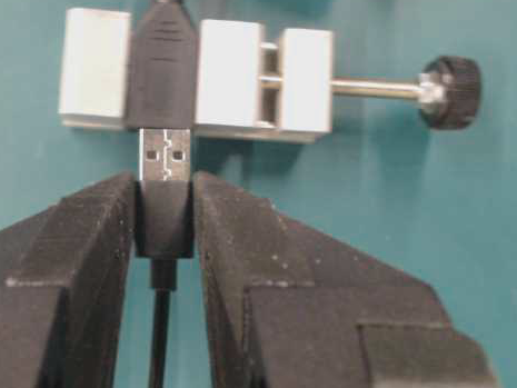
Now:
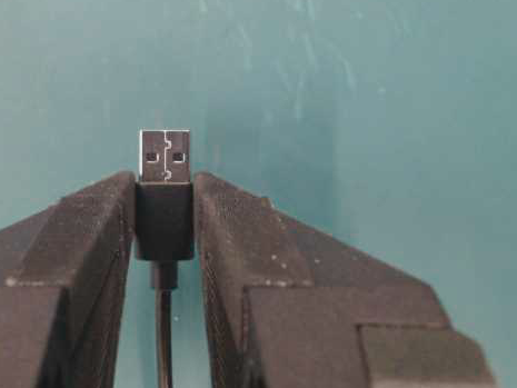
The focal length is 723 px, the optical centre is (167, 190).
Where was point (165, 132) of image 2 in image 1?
moved
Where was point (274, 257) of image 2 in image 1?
on the gripper
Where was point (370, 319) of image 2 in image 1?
on the gripper
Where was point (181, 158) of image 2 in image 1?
moved
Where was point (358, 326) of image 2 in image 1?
on the gripper
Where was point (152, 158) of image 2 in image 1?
moved
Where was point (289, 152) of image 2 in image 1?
out of view
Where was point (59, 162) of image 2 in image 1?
out of view
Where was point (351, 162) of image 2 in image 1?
out of view
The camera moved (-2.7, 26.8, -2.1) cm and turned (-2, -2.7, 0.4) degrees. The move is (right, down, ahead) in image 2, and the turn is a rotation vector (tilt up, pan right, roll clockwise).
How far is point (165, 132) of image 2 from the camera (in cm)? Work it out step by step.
In image 1: it moved, so can't triangulate
Depth by eye ≈ 16.3 cm
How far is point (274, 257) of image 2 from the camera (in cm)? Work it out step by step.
In image 1: it moves with the camera, so can't triangulate
Depth by eye ≈ 9.4 cm
